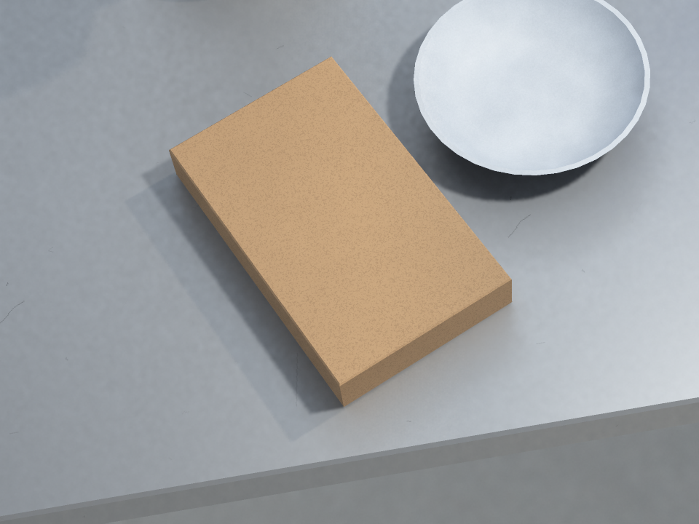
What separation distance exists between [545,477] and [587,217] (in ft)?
2.60

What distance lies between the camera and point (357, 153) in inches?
39.38

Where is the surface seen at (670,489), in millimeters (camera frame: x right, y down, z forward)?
(305, 216, 1738)

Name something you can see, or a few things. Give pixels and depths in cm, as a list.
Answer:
- bowl [531,82]: 104.1 cm

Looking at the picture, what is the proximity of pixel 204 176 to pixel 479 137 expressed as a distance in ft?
0.51

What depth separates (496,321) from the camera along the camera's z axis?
974 mm

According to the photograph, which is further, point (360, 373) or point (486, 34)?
point (486, 34)

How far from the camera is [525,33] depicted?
1.05 metres

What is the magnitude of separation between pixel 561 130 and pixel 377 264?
0.461 feet

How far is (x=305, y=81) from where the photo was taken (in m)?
1.03

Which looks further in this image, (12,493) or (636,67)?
(636,67)

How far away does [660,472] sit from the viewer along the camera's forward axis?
1.75 meters

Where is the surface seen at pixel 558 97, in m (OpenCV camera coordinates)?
(0.118, -0.093, 1.035)

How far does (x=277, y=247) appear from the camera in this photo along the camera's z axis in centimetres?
97.6

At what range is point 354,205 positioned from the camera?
984mm

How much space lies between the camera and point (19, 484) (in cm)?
95.1

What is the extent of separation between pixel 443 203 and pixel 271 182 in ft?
0.31
